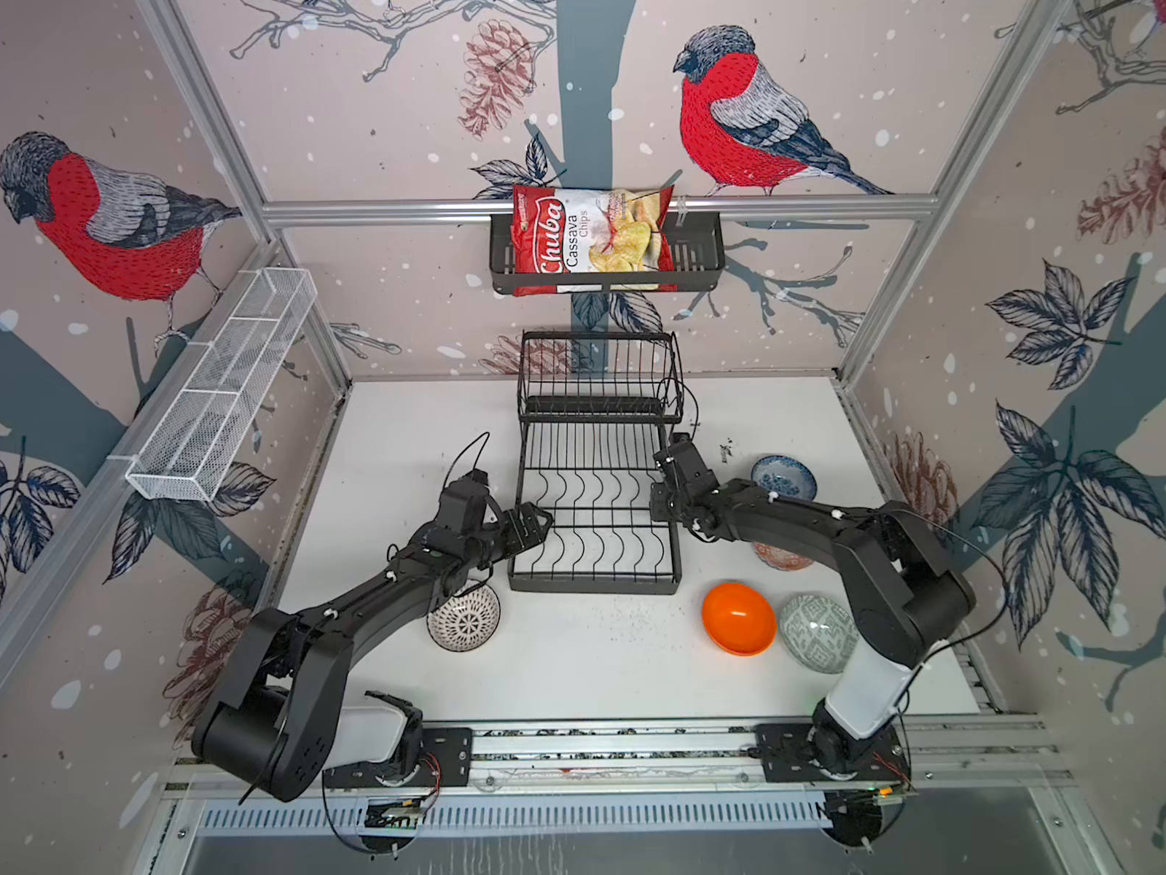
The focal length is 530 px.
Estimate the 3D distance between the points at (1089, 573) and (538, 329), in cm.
99.2
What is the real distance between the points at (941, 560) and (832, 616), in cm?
38.5
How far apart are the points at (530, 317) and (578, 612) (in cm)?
63.5
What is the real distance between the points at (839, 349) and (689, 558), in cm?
66.6
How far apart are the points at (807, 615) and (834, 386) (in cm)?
60.4
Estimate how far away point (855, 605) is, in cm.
51.2
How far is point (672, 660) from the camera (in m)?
0.83
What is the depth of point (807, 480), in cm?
100.0
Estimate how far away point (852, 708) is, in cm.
61.7
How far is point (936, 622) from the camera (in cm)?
48.3
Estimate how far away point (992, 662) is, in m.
0.87
